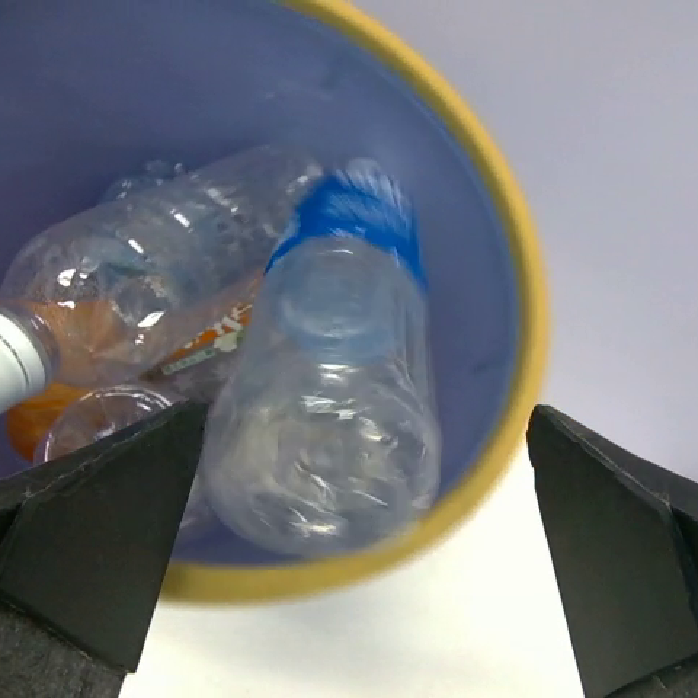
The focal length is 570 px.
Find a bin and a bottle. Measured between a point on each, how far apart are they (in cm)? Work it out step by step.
Bin: at (39, 101), depth ≈ 22.2 cm
Bottle: at (111, 290), depth ≈ 19.8 cm
Gap across the image ≈ 8.7 cm
Depth gap = 22.2 − 19.8 = 2.4 cm
Straight-line distance = √(gap across the image² + depth gap²) = √(8.7² + 2.4²) = 9.0 cm
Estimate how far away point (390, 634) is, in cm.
44.0
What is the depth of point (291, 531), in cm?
17.1
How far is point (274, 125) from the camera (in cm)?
29.0
